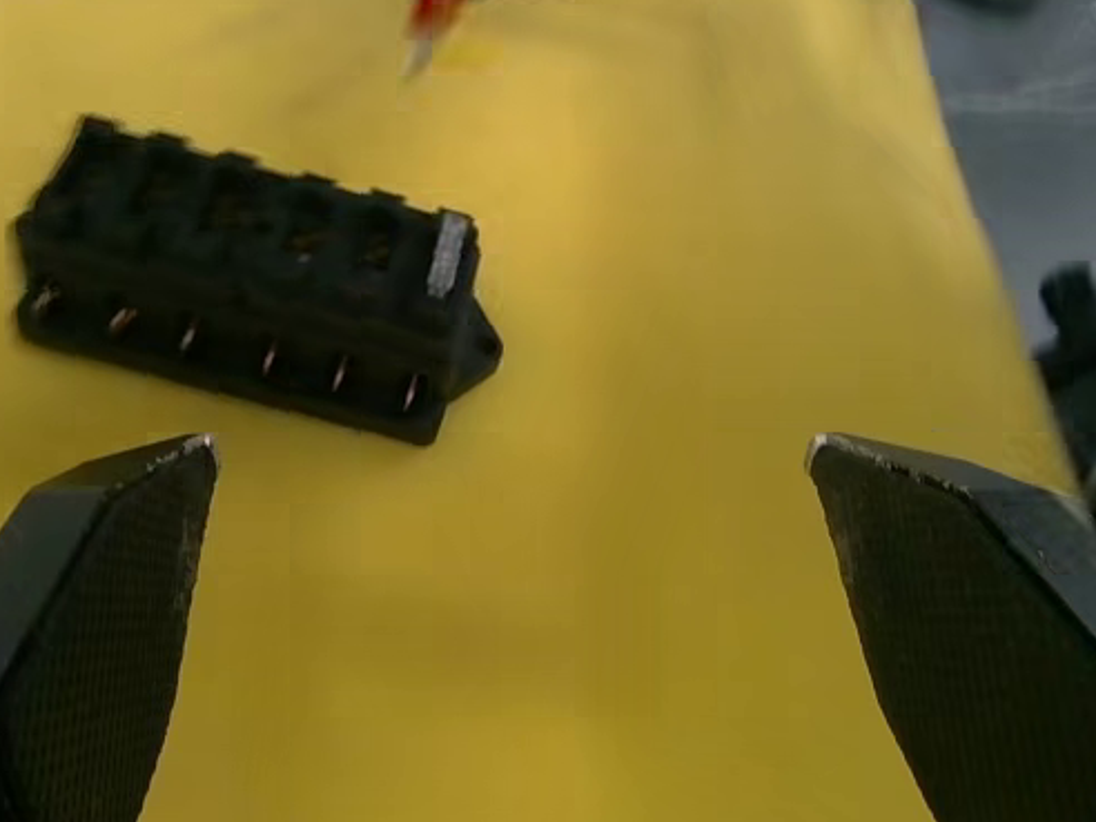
What's the actual width across the black fuse box at 212,272, in inches? No need to be exact.
=> That'd be about 2in.
How long does the black fuse box at 212,272 measure from end to end, in inches? No need to be exact.
=> My estimate is 4in.
Depth to the black fuse box at 212,272, please. I need it in inches. No need to be exact.
=> About 6in from the camera.
